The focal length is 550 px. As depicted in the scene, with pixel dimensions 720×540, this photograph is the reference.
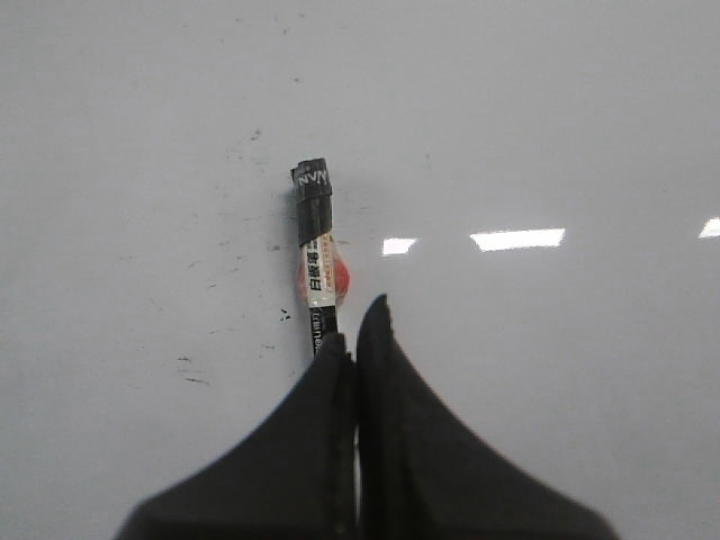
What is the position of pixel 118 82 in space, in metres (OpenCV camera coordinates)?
(-0.142, -0.095, 0.325)

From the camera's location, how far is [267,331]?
0.319 metres

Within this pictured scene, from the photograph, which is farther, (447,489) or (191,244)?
(191,244)

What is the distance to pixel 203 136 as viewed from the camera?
0.324 meters

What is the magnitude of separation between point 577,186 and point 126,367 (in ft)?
0.923

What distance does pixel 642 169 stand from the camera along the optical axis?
0.328 meters

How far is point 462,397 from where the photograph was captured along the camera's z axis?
1.051ft

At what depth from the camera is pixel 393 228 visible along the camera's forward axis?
0.324 m

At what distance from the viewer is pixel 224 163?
323 millimetres

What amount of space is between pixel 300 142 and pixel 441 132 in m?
0.083

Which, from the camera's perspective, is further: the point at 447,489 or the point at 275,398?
the point at 275,398

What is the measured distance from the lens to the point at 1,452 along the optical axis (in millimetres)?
314

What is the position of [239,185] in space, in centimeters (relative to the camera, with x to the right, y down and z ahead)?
(-7.1, -3.5, 32.3)

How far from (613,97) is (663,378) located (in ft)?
0.547

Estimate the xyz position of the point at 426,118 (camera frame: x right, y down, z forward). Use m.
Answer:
(0.039, -0.075, 0.328)

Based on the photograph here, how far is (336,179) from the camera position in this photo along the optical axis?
0.325 meters

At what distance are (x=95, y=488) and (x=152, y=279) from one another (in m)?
0.121

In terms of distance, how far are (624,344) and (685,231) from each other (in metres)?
0.076

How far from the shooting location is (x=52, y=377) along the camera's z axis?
0.315 meters

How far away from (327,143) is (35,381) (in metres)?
0.215
